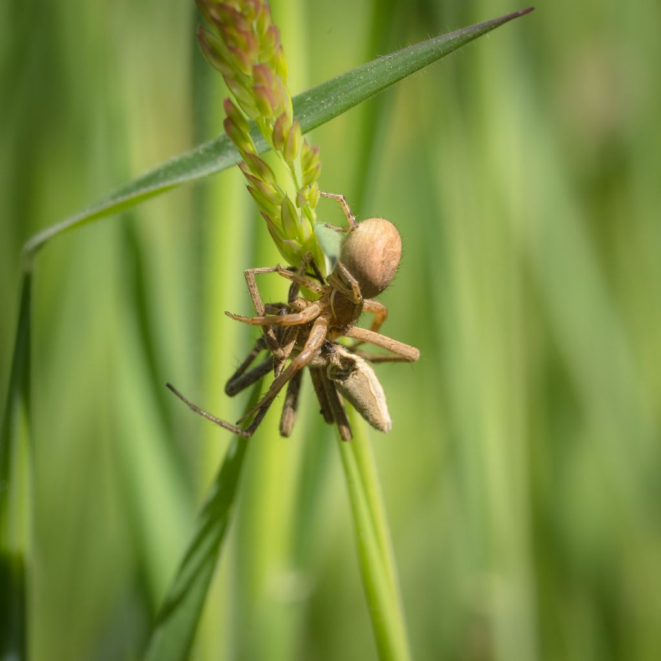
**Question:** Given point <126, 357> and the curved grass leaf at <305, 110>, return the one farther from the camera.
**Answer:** Point <126, 357>

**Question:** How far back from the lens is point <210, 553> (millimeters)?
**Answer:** 85 millimeters

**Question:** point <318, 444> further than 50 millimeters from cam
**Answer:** Yes

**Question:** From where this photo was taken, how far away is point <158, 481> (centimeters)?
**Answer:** 11.2 centimeters

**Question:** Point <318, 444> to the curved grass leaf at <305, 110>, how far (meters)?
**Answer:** 0.042 meters

